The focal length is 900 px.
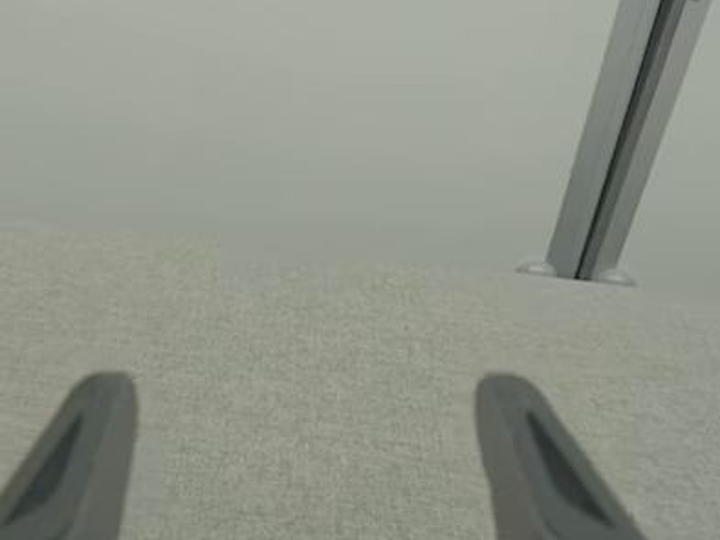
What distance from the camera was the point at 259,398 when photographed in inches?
12.86

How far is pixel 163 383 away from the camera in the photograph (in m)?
0.33

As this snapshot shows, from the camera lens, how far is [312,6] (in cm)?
69.9

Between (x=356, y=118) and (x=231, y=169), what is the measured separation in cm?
11.3

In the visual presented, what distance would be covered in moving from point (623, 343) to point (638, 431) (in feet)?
0.25

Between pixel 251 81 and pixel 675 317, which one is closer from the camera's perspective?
pixel 675 317

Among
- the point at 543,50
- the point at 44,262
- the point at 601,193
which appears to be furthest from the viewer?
the point at 601,193

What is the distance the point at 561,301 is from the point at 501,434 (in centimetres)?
35.8

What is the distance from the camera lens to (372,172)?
759mm

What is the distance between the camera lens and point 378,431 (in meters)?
0.32

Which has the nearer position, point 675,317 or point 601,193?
point 675,317

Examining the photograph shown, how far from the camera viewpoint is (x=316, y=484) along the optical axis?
28.6 centimetres

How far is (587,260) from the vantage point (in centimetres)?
80.5

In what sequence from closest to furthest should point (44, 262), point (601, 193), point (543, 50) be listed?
1. point (44, 262)
2. point (543, 50)
3. point (601, 193)

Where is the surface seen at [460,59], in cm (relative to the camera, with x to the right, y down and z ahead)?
(7.7, -16.3, 71.7)

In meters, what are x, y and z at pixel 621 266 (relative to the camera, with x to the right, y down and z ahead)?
(0.228, -0.002, 0.796)

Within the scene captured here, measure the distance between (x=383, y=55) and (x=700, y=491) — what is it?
483 mm

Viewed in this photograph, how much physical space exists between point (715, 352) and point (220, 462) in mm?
243

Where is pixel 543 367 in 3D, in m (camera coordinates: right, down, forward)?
(0.076, 0.041, 0.377)

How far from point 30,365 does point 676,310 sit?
30.6cm

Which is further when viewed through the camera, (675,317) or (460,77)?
(460,77)

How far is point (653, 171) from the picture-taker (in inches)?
30.03

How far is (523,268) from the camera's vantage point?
0.80 meters
